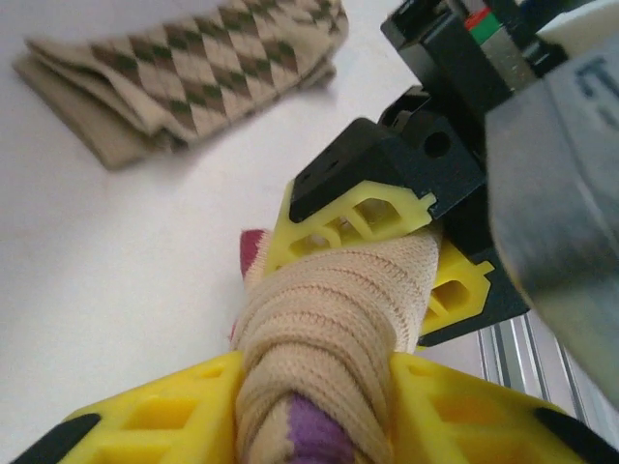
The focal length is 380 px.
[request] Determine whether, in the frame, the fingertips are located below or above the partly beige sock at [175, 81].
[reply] below
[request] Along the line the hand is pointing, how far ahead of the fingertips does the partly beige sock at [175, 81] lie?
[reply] approximately 0.161 metres
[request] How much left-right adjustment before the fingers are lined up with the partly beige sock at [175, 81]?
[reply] left by 0.079 metres
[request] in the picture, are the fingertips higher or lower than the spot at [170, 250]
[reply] lower
